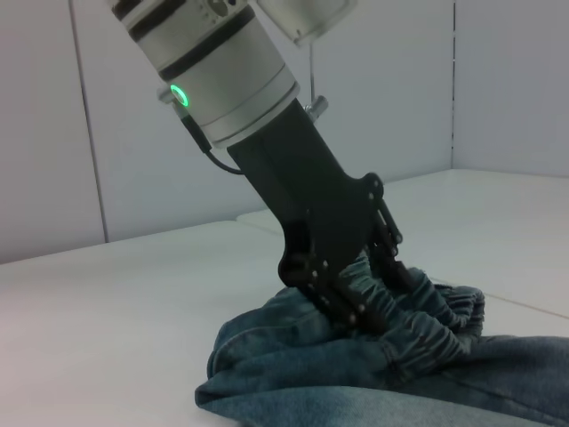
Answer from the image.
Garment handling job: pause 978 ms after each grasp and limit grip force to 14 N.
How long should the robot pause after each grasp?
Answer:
It should pause for 978 ms after each grasp.
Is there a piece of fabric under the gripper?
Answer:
Yes, a crumpled piece of fabric is under the gripper.
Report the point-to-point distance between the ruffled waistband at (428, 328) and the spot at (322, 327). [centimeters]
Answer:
6.8
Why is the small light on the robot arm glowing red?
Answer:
The small light on the arm is glowing green, not red.
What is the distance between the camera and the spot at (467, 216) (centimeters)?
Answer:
81.6
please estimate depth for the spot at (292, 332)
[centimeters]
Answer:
34.9
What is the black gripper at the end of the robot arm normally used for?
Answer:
It is normally used for grasping and holding objects.
